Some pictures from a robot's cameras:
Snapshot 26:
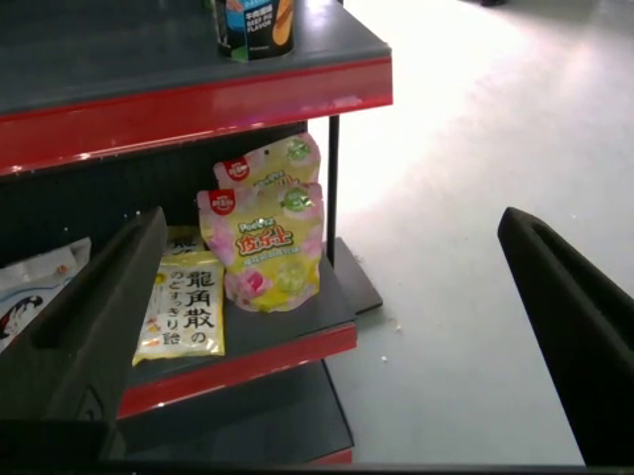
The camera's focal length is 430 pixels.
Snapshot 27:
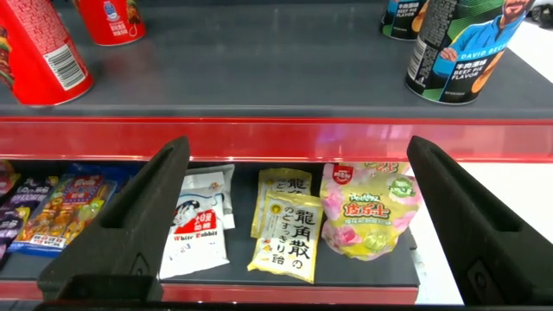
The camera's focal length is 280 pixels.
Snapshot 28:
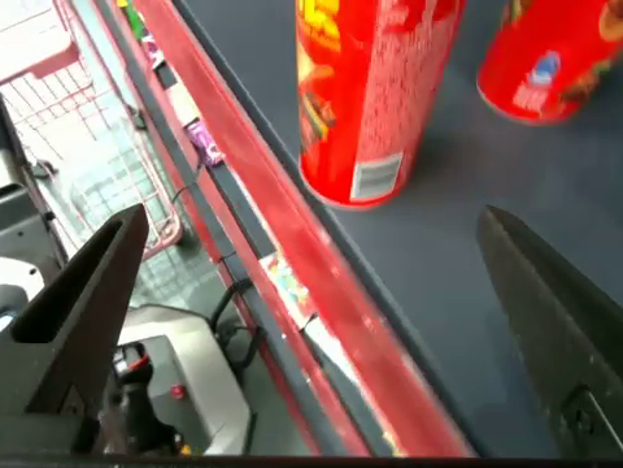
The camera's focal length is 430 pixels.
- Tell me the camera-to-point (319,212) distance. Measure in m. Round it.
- That's 0.25 metres.
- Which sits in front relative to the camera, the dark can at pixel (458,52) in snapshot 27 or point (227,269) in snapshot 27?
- The dark can at pixel (458,52) in snapshot 27 is nearer the lens.
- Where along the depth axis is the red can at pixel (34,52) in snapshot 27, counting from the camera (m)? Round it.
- 0.23 metres or so.
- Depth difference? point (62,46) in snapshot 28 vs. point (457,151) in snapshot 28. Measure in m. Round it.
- By about 0.35 metres.
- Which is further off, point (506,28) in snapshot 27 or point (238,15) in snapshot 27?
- Farther: point (238,15) in snapshot 27
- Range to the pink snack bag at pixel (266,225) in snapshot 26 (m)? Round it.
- About 0.61 metres.
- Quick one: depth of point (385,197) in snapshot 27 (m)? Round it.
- Somewhere near 0.50 metres.
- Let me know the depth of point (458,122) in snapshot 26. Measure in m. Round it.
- Estimated at 2.08 metres.
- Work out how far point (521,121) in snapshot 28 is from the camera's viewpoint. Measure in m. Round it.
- That's 0.27 metres.
